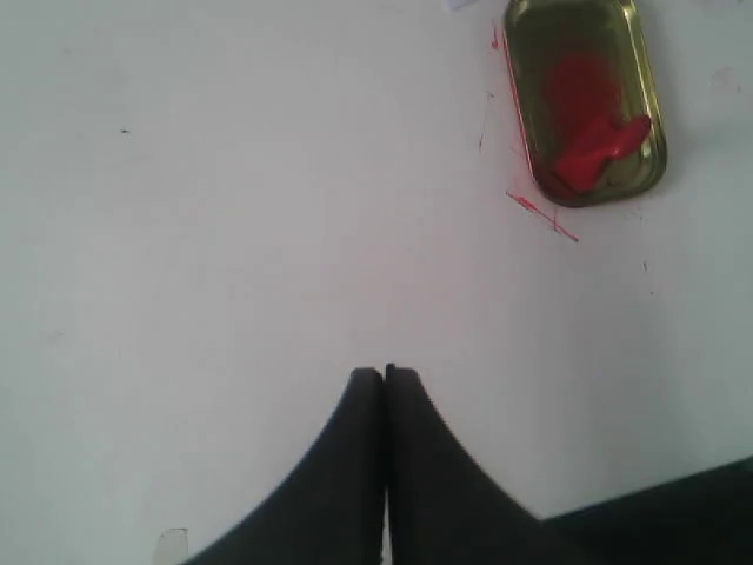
Prompt: Measured from the gripper fingertips, where does the gold lid sit? Use centimetres and the camera axes x right, y down, z forward, and give x, y, z.
Response: 9.5, -14.5, 21.8

Prompt: Roughly where is the red stamp relative to the camera, in centimetres? Use x right, y down, z forward for the axes and give x, y, z.
Response: 12.0, -5.8, 30.9

